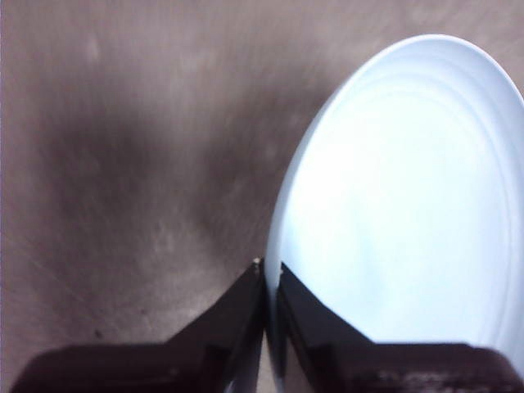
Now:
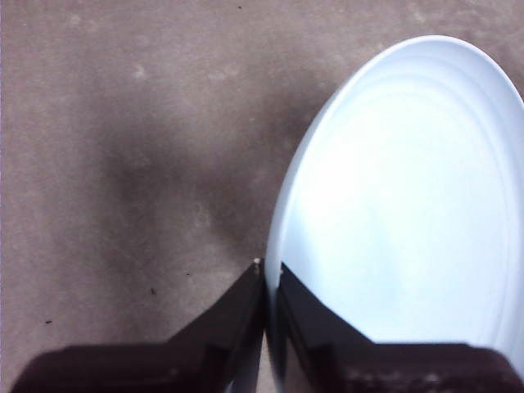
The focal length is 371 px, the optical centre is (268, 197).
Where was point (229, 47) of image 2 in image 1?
[205, 32]
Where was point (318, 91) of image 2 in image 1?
[308, 91]
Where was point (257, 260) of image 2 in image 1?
on the gripper
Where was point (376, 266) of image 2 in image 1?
hidden
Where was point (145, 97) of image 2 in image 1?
[98, 85]
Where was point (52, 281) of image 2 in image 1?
out of view
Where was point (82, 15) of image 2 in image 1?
out of view
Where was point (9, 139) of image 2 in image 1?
out of view
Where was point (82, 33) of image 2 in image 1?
out of view
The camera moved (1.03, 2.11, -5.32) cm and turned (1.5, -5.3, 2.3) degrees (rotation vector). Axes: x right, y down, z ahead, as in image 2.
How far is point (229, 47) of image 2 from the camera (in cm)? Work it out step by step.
Match in image 1: (205, 32)
Lens distortion: small
Corrected for the turn = (205, 32) rotated by (-1.5, 5.3, -2.3) degrees = (234, 47)
Disparity in x = 234 − 229 = 5 px, too small to triangulate
Depth ≈ 37.5 cm
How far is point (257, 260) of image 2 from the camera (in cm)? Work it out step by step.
Match in image 1: it moves with the camera, so can't triangulate
Depth ≈ 12.9 cm
